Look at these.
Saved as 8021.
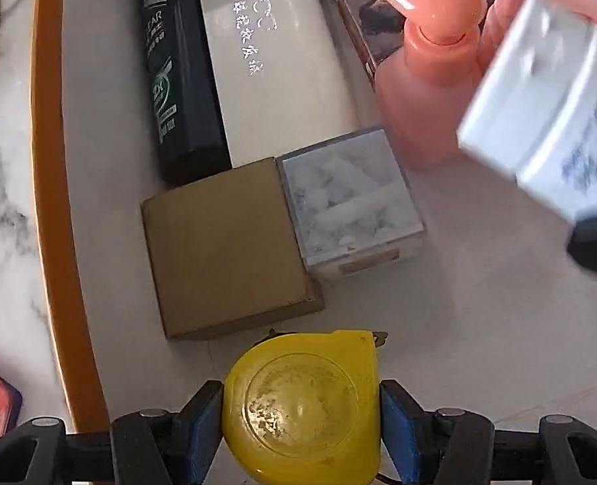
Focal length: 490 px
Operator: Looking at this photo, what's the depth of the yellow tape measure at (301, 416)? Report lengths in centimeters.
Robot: ~12.2 centimeters
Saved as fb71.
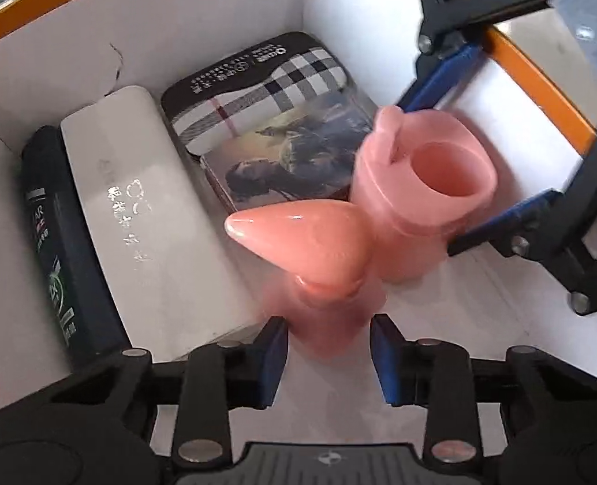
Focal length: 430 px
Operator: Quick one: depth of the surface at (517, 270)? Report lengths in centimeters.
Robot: ~18.6 centimeters
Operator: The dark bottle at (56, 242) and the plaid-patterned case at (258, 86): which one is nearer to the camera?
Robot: The dark bottle
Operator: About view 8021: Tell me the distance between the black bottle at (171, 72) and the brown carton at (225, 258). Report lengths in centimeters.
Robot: ~9.8 centimeters
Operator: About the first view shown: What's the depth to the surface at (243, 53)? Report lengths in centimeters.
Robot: ~21.9 centimeters
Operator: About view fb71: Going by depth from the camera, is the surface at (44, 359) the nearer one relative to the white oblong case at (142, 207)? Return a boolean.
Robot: True
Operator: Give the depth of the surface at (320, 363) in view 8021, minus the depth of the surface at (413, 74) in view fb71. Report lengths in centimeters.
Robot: -5.6 centimeters
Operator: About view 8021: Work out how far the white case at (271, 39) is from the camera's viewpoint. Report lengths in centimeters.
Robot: ~21.9 centimeters
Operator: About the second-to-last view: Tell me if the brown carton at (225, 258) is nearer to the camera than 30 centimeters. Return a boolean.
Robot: True
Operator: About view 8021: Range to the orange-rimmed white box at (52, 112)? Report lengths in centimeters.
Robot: ~14.6 centimeters
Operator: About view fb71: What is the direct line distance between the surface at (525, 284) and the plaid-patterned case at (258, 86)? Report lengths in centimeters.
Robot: ~18.2 centimeters
